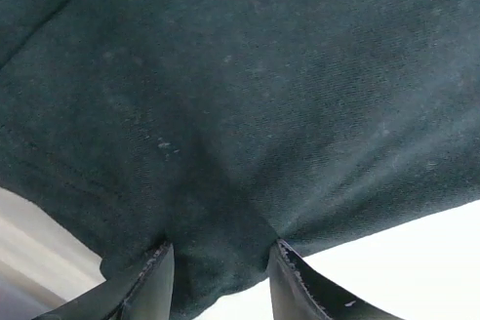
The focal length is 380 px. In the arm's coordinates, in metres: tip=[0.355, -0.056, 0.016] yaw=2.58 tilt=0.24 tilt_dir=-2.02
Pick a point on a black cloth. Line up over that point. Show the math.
Black cloth: pixel (219, 109)
Going straight down, the gripper lands at: (219, 249)
Gap right in the picture ≈ 0.002 m
Gap up in the picture ≈ 0.059 m
Picture right, in the arm's axes = (cos(yaw), sin(yaw)) = (cos(2.58), sin(2.58)) = (-0.846, 0.533)
Picture up, in the arm's axes = (-sin(yaw), cos(yaw)) = (-0.533, -0.846)
Move = gap right × picture right + gap up × picture up = 0.002 × (-0.846, 0.533) + 0.059 × (-0.533, -0.846) = (-0.033, -0.049) m
Target = tip + move = (0.355, -0.056) + (-0.033, -0.049) = (0.322, -0.105) m
Distance to move = √((-0.033)² + (-0.049)²) = 0.059 m
Lined up before the move (within 0.02 m)? 0.059 ≥ 0.02, so no
